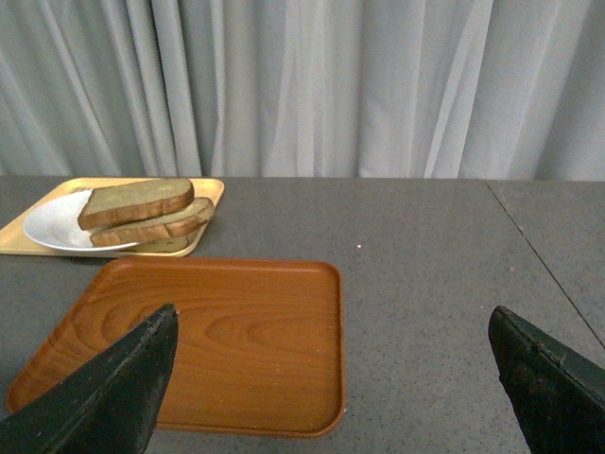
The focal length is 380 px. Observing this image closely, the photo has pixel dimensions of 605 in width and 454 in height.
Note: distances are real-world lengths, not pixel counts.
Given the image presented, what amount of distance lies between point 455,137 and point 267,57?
34.3 cm

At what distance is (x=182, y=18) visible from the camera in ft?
1.930

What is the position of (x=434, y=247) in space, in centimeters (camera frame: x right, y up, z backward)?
(18.7, -2.3, -53.4)

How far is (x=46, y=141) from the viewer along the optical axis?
0.719 m

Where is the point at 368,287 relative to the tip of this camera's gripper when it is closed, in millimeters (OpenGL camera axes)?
(73, -46, -366)

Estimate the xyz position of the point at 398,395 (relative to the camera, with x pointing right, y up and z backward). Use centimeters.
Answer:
(8.8, -15.1, -34.4)

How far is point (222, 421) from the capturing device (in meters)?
0.325

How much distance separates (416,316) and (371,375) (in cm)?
9.8

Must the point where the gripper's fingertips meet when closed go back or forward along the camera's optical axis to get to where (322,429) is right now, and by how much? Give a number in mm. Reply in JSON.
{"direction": "forward", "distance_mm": 213}

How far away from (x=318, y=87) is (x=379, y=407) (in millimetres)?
496

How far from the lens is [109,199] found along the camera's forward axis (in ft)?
1.679

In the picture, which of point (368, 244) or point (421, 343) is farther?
point (368, 244)

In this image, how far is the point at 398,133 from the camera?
64.6 centimetres

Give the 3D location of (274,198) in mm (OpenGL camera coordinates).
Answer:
(-50, 58, -664)

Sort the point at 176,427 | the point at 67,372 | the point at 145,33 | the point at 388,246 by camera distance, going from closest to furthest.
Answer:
1. the point at 176,427
2. the point at 67,372
3. the point at 388,246
4. the point at 145,33

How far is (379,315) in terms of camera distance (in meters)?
0.425

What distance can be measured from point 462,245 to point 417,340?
0.202 metres

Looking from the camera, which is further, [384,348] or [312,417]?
[384,348]

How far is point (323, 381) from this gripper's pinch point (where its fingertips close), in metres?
0.282

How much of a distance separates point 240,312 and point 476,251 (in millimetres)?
334

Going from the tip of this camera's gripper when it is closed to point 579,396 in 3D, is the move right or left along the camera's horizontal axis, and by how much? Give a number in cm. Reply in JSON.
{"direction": "right", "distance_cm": 4.4}

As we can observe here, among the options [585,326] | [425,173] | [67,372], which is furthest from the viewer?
[425,173]

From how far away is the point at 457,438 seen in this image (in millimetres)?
312

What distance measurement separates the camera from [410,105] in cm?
61.1

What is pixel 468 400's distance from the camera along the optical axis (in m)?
0.340

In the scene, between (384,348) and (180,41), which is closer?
(384,348)
